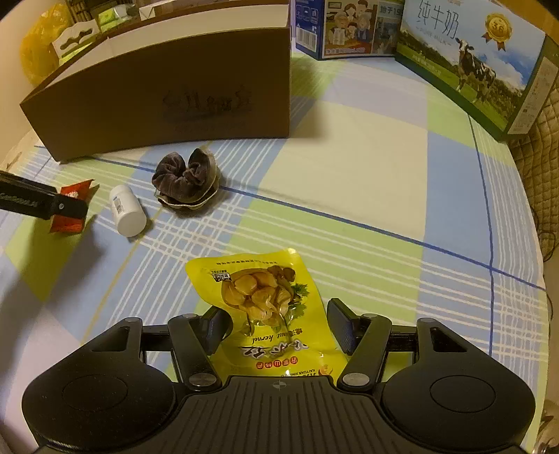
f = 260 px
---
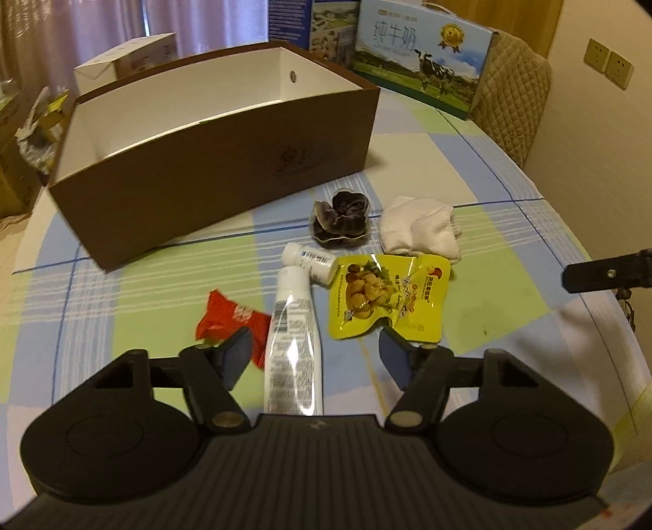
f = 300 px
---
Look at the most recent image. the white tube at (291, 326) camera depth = 227 mm.
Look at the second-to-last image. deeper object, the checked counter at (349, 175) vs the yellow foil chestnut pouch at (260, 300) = The checked counter.
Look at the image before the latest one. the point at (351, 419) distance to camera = 44 mm.
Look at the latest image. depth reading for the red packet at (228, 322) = 217 mm.
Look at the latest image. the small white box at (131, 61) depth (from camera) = 373 mm.
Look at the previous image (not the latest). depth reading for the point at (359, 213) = 203 mm.
